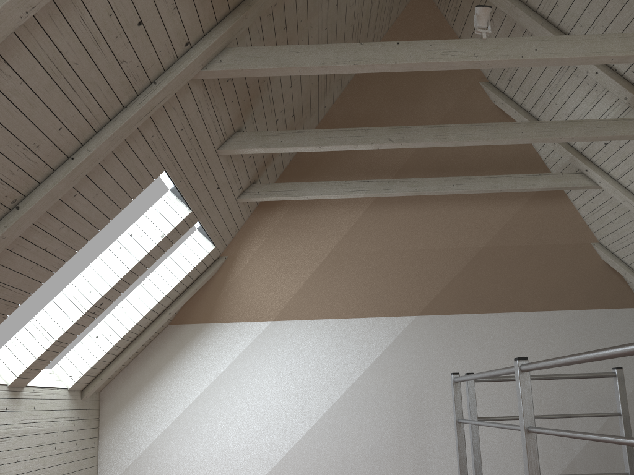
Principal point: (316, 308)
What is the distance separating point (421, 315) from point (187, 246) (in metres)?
1.65

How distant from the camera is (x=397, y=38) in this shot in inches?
119

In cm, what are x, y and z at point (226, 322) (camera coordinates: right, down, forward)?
(-63, 10, 379)

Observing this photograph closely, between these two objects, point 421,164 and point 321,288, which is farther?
point 321,288

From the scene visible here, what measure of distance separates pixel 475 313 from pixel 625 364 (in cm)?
107

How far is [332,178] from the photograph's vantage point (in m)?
3.36

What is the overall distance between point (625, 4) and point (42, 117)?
87.9 inches

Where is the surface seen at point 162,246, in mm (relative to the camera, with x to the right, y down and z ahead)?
(-793, -317, 2794)

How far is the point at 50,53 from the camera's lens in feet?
4.67

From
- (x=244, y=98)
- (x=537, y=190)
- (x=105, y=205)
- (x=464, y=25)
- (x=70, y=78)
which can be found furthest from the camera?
(x=537, y=190)

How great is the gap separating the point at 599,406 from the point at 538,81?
2.16m

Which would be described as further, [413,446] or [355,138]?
[413,446]

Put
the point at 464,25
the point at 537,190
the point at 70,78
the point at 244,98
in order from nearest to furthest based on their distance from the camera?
the point at 70,78 < the point at 244,98 < the point at 464,25 < the point at 537,190

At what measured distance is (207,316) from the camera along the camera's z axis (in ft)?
12.4

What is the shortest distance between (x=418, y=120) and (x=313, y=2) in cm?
118

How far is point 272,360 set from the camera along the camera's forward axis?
3.75m

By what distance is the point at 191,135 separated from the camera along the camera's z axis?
2.24 metres

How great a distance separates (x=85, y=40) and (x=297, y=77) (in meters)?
1.27

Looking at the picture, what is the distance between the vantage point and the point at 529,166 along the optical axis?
132 inches

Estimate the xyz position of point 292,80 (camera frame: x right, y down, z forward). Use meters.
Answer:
(-0.12, -1.07, 2.57)

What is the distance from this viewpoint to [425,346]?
3758mm

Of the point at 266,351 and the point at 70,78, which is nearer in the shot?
the point at 70,78

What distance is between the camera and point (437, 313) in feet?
12.4
